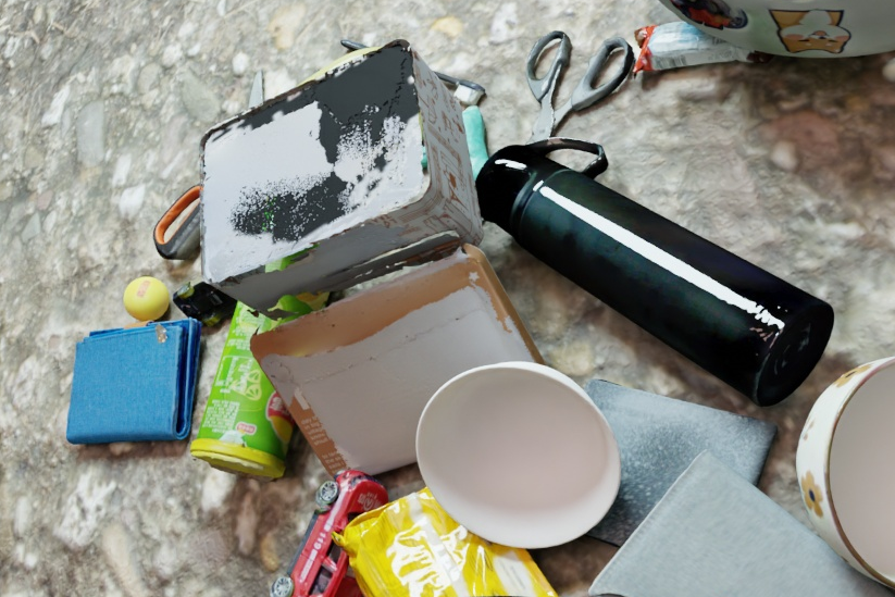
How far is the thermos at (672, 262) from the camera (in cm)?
63.0
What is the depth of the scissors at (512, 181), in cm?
75.4
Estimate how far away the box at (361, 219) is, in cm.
66.1
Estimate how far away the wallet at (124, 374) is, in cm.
86.0
